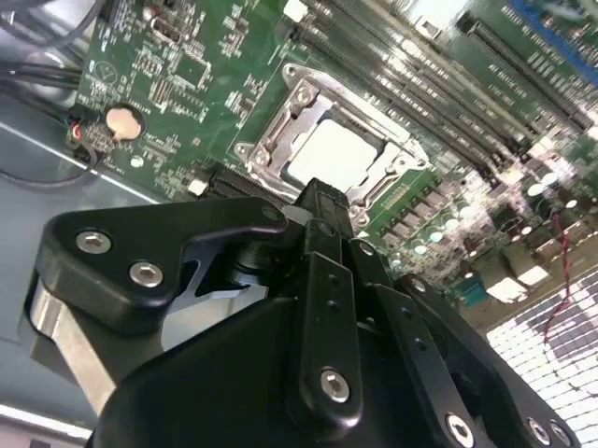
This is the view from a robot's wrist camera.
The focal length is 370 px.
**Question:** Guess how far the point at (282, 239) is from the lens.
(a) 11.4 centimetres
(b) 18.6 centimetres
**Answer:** a

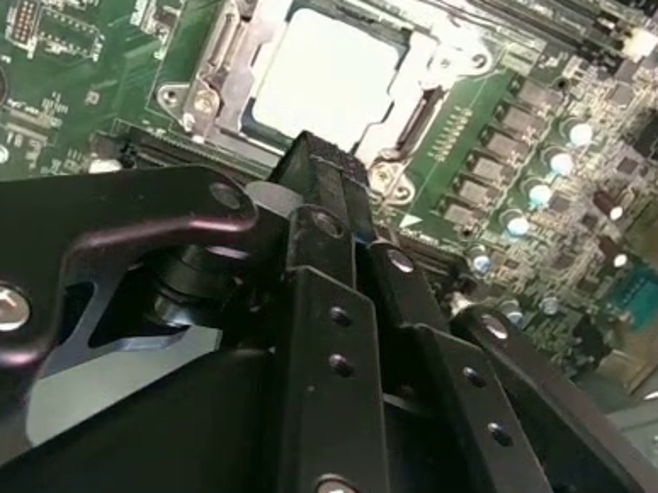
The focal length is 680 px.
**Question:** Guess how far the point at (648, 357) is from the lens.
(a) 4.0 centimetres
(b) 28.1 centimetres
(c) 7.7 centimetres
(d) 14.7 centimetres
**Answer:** b

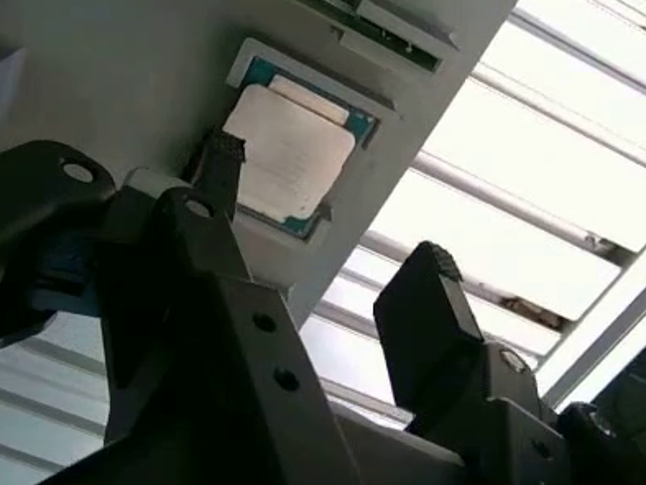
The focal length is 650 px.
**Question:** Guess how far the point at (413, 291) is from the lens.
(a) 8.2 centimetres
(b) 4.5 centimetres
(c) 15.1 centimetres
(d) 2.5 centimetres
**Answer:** c

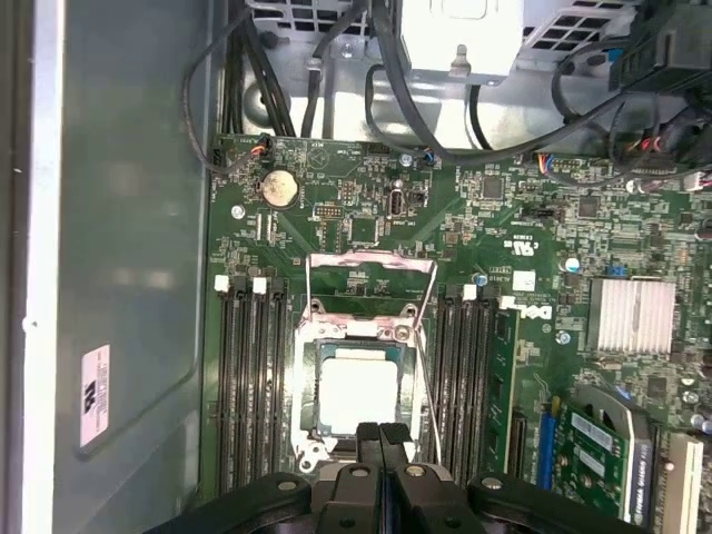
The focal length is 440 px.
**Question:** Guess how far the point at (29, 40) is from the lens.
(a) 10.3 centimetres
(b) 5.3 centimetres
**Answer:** a

